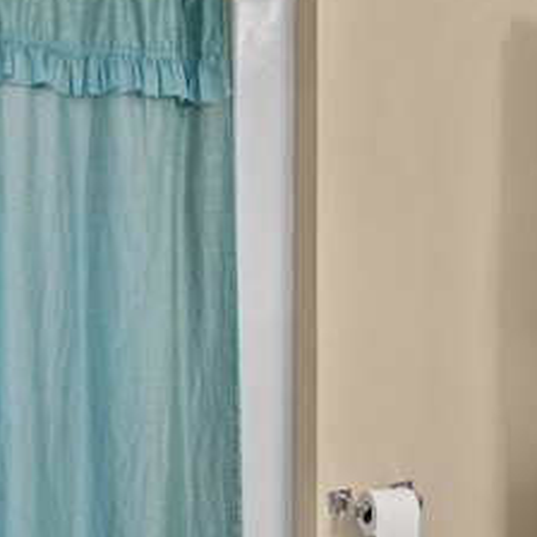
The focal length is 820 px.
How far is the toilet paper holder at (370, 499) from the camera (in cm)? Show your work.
Edges: (328, 509), (422, 496)
True span ≈ 18.7 cm
Span in pixels = √((422 − 328)² + (509 − 496)²) = 95 px
Depth = focal length × true span / span in pixels = 820 × 18.7 / 95 = 161.4 cm
